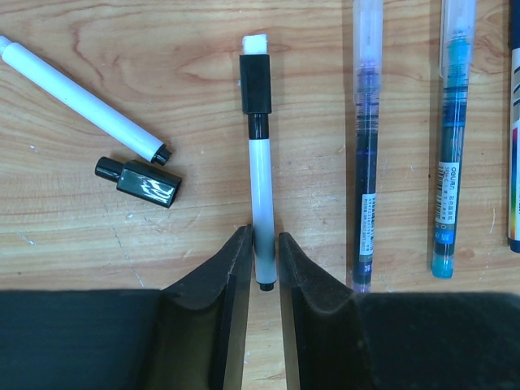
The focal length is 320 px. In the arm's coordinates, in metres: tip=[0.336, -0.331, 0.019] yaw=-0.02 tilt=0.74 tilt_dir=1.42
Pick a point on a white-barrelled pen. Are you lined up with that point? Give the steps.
White-barrelled pen: at (75, 97)
Going straight down, the gripper lands at: (263, 237)
Offset right in the image ≈ -0.077 m
Offset up in the image ≈ 0.060 m
Image right, in the arm's axes = (cos(yaw), sin(yaw)) = (cos(-0.02), sin(-0.02)) = (1.000, -0.020)
Image up, in the arm's axes = (-sin(yaw), cos(yaw)) = (0.020, 1.000)
Move = offset right × image right + offset up × image up = -0.077 × (1.000, -0.020) + 0.060 × (0.020, 1.000) = (-0.076, 0.062) m
Target = tip + move = (0.336, -0.331) + (-0.076, 0.062) = (0.260, -0.269) m
Distance to move = √((-0.076)² + 0.062²) = 0.098 m
Lined up (within 0.02 m)? 0.098 ≥ 0.02, so no
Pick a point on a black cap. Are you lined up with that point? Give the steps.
Black cap: at (138, 179)
Going straight down, the gripper lands at: (263, 237)
Offset right in the image ≈ -0.054 m
Offset up in the image ≈ 0.028 m
Image right, in the arm's axes = (cos(yaw), sin(yaw)) = (cos(-0.02), sin(-0.02)) = (1.000, -0.020)
Image up, in the arm's axes = (-sin(yaw), cos(yaw)) = (0.020, 1.000)
Move = offset right × image right + offset up × image up = -0.054 × (1.000, -0.020) + 0.028 × (0.020, 1.000) = (-0.053, 0.029) m
Target = tip + move = (0.336, -0.331) + (-0.053, 0.029) = (0.283, -0.302) m
Distance to move = √((-0.053)² + 0.029²) = 0.060 m
Lined up (within 0.02 m)? 0.060 ≥ 0.02, so no
